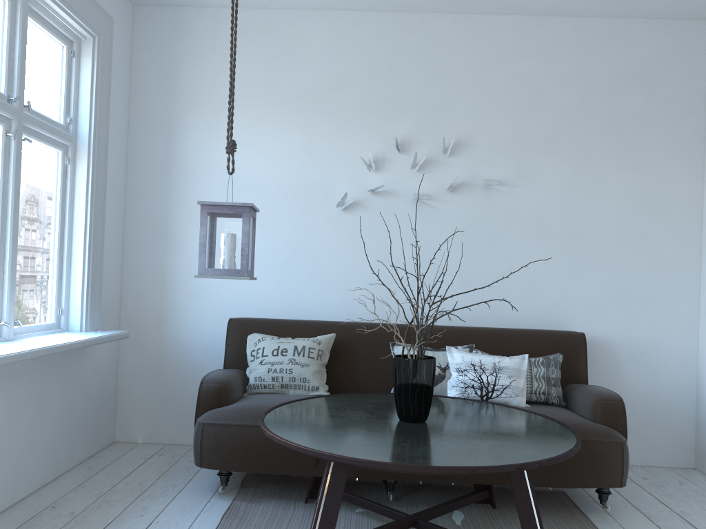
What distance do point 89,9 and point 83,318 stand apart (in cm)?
163

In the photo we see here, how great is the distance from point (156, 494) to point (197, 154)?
6.79 feet

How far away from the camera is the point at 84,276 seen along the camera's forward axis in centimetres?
331

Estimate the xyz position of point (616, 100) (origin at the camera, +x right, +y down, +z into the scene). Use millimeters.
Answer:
(1661, -1106, 3850)

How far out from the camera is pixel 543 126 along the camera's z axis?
3.86 meters

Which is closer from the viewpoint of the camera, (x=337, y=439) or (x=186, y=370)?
(x=337, y=439)

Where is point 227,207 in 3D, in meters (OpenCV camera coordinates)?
(-0.52, -0.28, 2.53)

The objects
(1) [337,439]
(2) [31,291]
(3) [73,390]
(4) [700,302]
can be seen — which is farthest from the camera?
(4) [700,302]

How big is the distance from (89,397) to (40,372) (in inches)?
23.5

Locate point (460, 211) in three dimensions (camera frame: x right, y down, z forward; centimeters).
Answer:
(68, -41, 387)

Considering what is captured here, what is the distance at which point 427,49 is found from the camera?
12.7ft

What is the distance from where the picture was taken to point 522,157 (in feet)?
12.7

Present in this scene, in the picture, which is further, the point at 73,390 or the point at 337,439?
the point at 73,390

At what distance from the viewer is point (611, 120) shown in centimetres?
385

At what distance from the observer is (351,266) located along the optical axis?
388 centimetres

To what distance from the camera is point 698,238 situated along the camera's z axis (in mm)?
3822

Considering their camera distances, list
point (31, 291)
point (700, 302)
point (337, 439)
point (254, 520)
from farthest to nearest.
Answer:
point (700, 302) → point (31, 291) → point (254, 520) → point (337, 439)

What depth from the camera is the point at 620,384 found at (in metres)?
3.83

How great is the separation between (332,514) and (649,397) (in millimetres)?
2545

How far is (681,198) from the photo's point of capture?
3.83 meters

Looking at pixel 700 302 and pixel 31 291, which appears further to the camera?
pixel 700 302

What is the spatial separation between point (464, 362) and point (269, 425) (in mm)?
1311

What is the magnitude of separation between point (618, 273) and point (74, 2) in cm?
343
